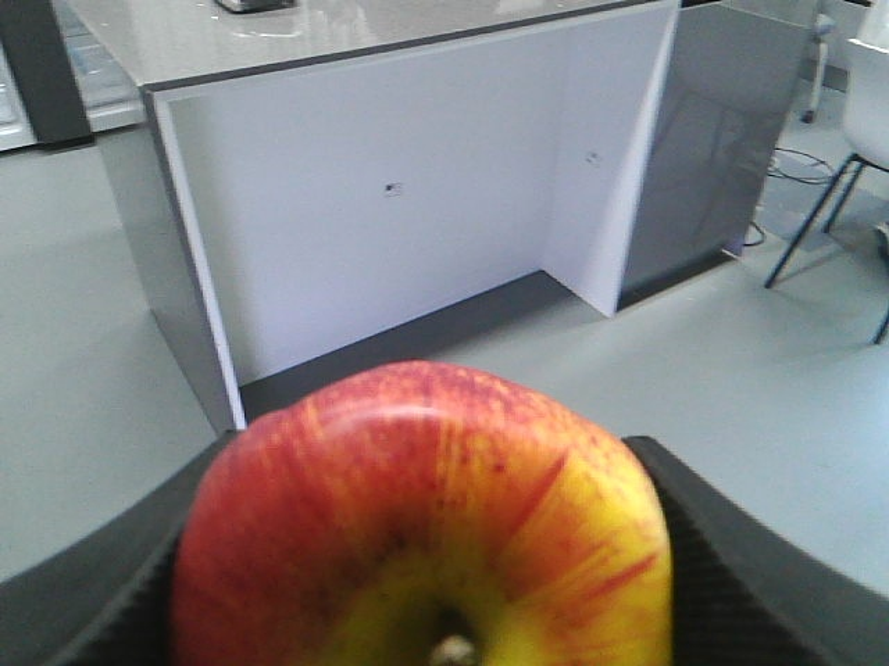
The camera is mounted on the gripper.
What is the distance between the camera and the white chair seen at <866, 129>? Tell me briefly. The depth is 194.1 cm.
